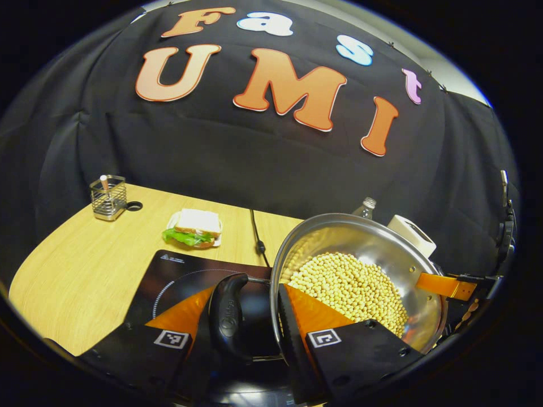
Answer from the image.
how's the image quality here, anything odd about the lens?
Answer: Fairly clear, strong fisheye distortion, dark edges
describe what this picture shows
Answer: A wide-angle view of a gripper at a metal pan full of round, pale yellow beans, with a sandwich and a wire holder on a wooden table in front of a black curtain with colorful letters.
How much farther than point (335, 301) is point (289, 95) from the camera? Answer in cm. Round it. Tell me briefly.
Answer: About 36 cm further away.
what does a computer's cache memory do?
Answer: It keeps frequently used data close to the processor so it can be accessed faster.
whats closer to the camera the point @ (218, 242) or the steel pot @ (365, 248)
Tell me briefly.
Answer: The closer one is the steel pot.
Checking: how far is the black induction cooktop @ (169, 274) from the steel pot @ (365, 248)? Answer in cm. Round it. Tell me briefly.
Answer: About 32 cm.
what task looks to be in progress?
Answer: Handling a pan of beans by its handle
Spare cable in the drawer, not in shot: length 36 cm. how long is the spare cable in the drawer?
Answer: 36 cm
